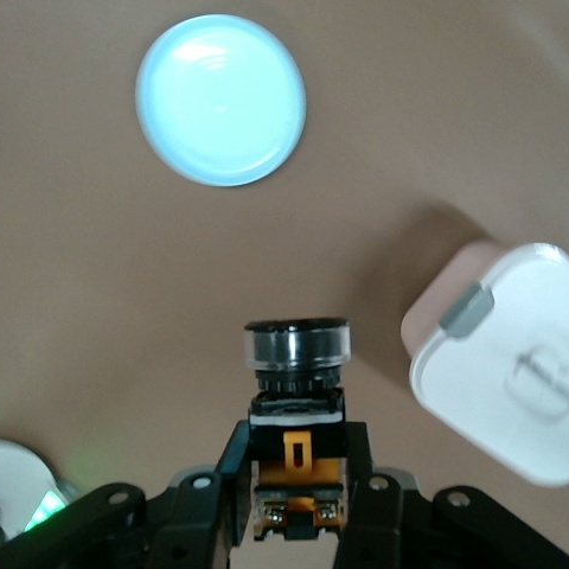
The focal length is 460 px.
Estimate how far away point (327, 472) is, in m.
0.142
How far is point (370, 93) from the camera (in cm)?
56.8
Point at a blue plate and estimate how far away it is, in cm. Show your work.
Location: (219, 83)
Endpoints: (136, 100), (305, 100)
Size in the image = 305 − 136 = 169 px
True size ≈ 19.2 cm
Depth = focal length × true size ÷ size in the image = 460 × 19.2 ÷ 169 = 52.3 cm
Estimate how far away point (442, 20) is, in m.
0.552
